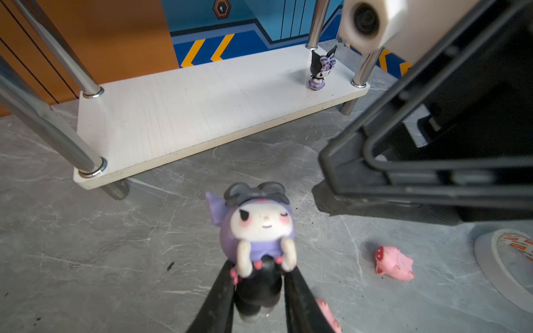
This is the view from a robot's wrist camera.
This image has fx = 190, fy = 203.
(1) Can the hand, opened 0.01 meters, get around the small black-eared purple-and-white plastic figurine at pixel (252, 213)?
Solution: no
